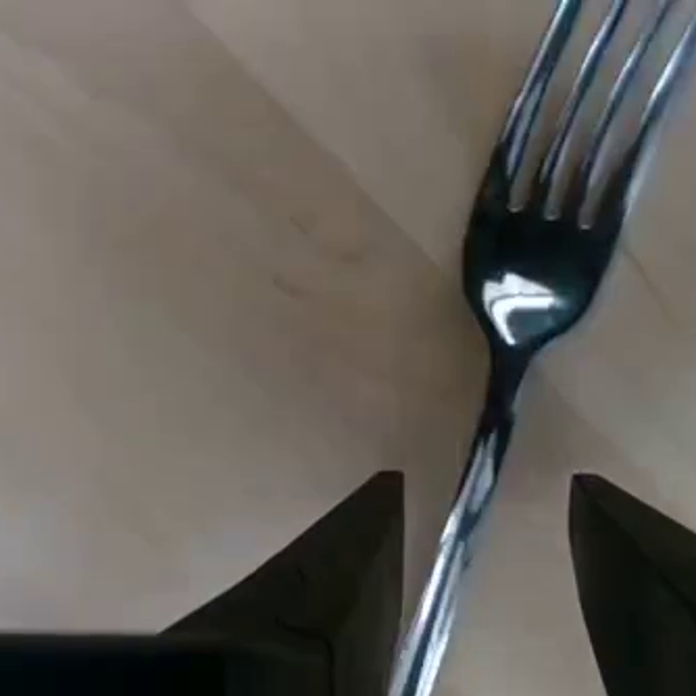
Operator: By how much, and which way, is the utensil at (540, 242) off to the side of the gripper? Give it in cm.
Robot: right 0.6 cm
Operator: State the distance between the gripper fingertips and the silverware handle at (415, 669).
[A] 2.6 cm
[B] 5.1 cm
Robot: B
Operator: Based on the wrist camera, what up or down move of the end effector aligns it with the utensil at (540, 242)?
[A] down 4.0 cm
[B] up 4.0 cm
Robot: B
Operator: Compute the depth of the utensil at (540, 242) in camera coordinates.
[A] 4.4 cm
[B] 9.7 cm
[C] 21.4 cm
[D] 47.0 cm
Robot: B
